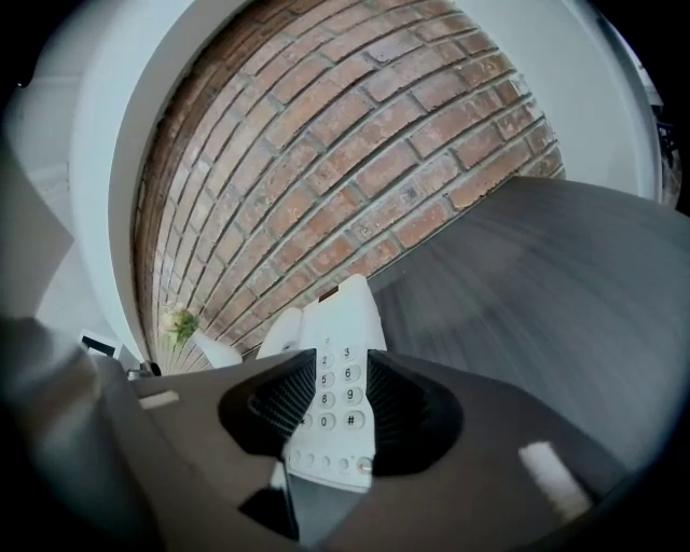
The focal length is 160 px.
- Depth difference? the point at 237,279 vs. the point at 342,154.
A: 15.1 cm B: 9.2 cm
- A
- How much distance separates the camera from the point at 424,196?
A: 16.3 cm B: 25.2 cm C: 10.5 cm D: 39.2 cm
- B
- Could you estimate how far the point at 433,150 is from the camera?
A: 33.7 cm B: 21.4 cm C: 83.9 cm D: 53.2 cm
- B
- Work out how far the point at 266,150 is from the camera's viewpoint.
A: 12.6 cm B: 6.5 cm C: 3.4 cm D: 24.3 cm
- D
